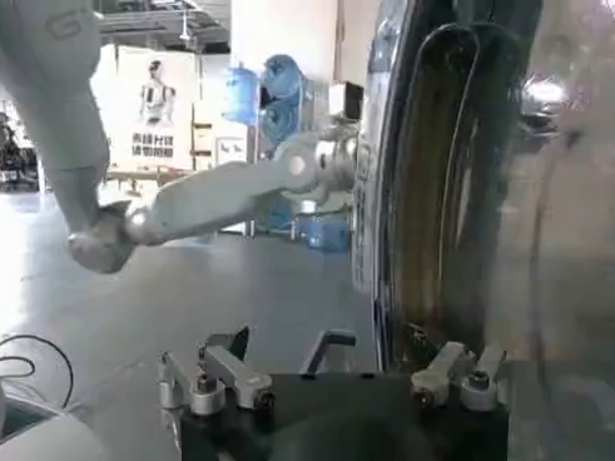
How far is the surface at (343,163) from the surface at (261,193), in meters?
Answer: 0.12 meters
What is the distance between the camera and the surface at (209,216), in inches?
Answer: 21 inches
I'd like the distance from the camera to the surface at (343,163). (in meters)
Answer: 0.48 meters
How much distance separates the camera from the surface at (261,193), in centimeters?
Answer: 53 centimeters
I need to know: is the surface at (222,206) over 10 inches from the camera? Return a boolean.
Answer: True
